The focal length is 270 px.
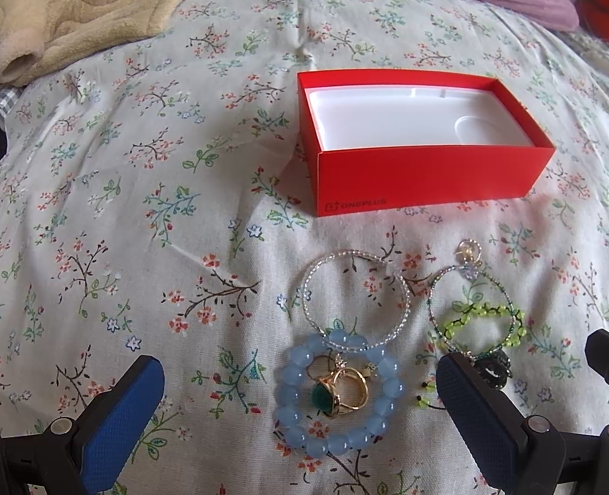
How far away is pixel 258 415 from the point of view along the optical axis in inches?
5.79

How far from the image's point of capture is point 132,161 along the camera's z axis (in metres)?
0.24

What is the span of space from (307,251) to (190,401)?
0.11m

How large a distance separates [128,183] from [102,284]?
90 millimetres

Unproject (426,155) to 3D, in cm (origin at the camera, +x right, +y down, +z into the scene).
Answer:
(7.2, -5.4, 17.2)

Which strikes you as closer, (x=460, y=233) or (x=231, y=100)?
(x=460, y=233)

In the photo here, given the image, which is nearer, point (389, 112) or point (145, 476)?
point (145, 476)

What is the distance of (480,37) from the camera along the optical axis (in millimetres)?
319

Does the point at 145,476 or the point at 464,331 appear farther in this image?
the point at 464,331

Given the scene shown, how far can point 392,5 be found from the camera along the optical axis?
33.3 cm

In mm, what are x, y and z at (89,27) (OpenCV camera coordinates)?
(-384, -401, 369)

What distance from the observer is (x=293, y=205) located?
0.702 feet

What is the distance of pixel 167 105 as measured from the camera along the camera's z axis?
27.8cm

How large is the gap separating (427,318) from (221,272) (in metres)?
0.12

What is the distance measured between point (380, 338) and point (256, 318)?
70 mm

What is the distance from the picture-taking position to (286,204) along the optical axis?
212mm

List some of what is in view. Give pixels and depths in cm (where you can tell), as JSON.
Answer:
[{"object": "white moulded insert", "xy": [395, 119], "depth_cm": 21.1}, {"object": "floral-print cotton bedspread", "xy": [105, 208], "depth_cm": 22.0}, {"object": "thin clear seed-bead bracelet", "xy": [314, 270]}, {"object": "pale blue round-bead bracelet", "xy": [338, 447]}, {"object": "green stone", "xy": [322, 398], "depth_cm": 15.2}, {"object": "small charm", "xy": [469, 271], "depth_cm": 18.5}]

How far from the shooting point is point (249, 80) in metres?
0.28
